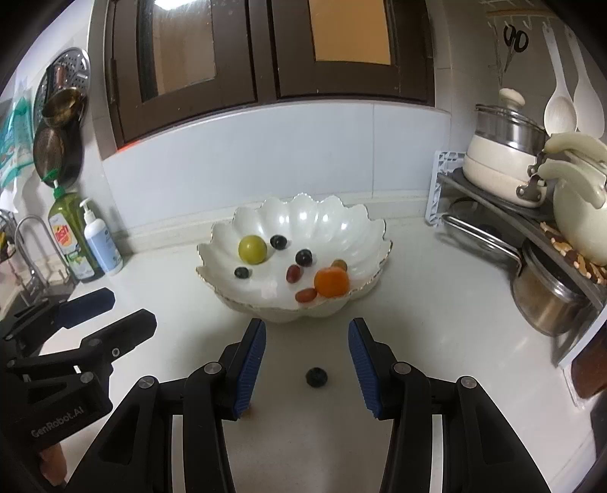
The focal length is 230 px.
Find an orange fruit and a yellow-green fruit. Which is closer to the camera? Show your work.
Orange fruit: pixel (332, 283), depth ≈ 29.2 cm
Yellow-green fruit: pixel (251, 247), depth ≈ 36.5 cm
Compare the depths: 29.2 < 36.5
Answer: orange fruit
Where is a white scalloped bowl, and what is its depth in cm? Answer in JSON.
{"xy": [332, 230], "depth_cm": 41.9}
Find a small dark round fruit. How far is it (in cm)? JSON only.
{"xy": [317, 377], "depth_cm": 22.0}
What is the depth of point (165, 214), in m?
0.45
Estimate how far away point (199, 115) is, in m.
0.39
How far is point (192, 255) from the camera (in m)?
0.44
